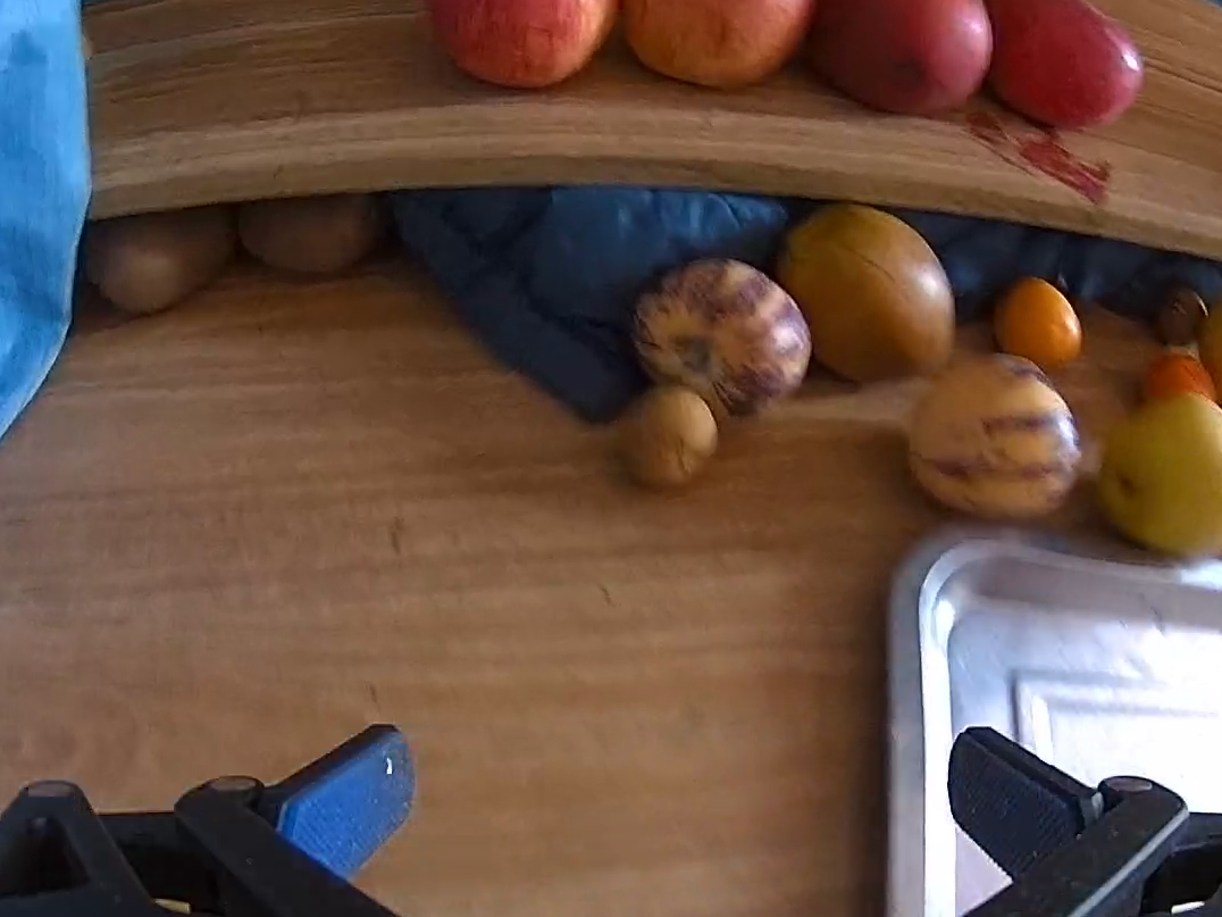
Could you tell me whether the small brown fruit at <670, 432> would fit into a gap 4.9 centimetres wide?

yes

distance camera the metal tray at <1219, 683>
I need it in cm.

24.4 centimetres

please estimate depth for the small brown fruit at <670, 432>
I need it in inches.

9.4 inches

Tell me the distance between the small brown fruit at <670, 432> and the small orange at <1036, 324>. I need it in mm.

156 millimetres

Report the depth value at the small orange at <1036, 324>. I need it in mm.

292 millimetres

